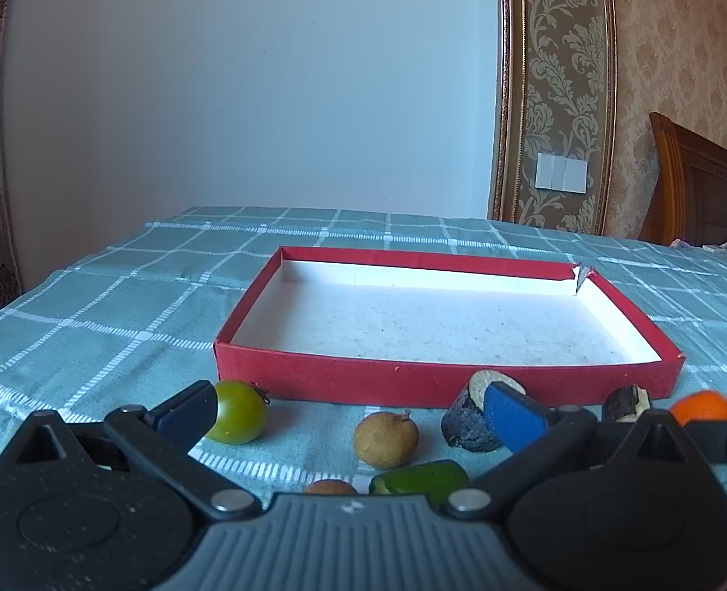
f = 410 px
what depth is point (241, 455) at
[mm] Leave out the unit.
184
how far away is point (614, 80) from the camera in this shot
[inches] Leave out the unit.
33
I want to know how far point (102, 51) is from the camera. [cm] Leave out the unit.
66
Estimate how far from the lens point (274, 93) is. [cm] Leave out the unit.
80
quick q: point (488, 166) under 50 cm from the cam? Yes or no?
No
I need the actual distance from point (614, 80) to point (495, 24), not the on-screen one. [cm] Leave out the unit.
41
